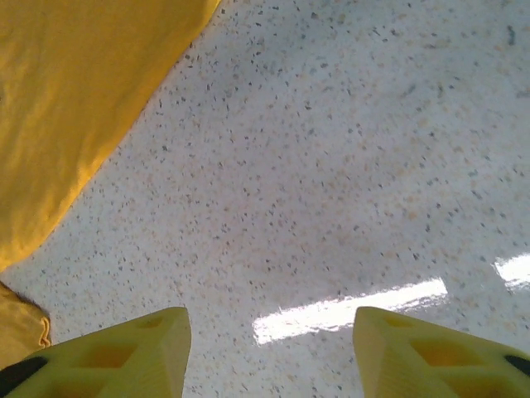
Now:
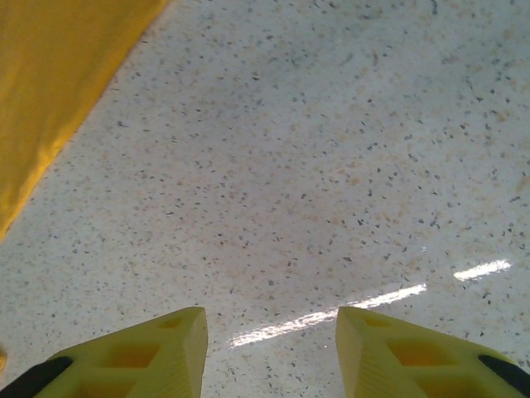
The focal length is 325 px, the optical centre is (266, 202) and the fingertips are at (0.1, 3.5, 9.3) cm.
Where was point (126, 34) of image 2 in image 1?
[166, 56]
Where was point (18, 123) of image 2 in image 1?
[57, 139]
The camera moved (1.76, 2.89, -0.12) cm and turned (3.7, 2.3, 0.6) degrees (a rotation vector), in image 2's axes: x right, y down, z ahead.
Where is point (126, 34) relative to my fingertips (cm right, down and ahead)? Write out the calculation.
In image 1: (166, 56)
Lens distortion: small
Corrected for the turn = (166, 56) rotated by (-3.7, -2.3, -0.6) degrees = (153, 80)
Shift in y = 80 − 34 = 46 px
Pixels from centre = 80 − 202 = -122 px
Depth = (focal length × move down − pixels from centre × move ahead) ÷ shift = (325 × 2.89 − (-122) × (-0.12)) ÷ 46 = (939.25 − 14.64) ÷ 46 = 924.61 ÷ 46 = 20.1 cm
Right of the camera ≈ -8.8 cm
Down from the camera ≈ -10.5 cm
Offset = (right, down, depth) − fingertips = (-8.8, -10.5, 20.1) − (0.1, 3.5, 9.3) = (-8.9, -14.0, 10.8) cm
Between the fingers? no
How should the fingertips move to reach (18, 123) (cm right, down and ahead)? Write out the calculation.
In image 1: (57, 139)
Lens distortion: small
Corrected for the turn = (57, 139) rotated by (-3.7, -2.3, -0.6) degrees = (40, 161)
Shift in y = 161 − 123 = 38 px
Pixels from centre = 161 − 202 = -41 px
Depth = (focal length × move down − pixels from centre × move ahead) ÷ shift = (325 × 2.89 − (-41) × (-0.12)) ÷ 38 = (939.25 − 4.92) ÷ 38 = 934.33 ÷ 38 = 24.6 cm
Right of the camera ≈ -19.0 cm
Down from the camera ≈ -6.1 cm
Offset = (right, down, depth) − fingertips = (-19.0, -6.1, 24.6) − (0.1, 3.5, 9.3) = (-19.1, -9.6, 15.3) cm
Between the fingers? no
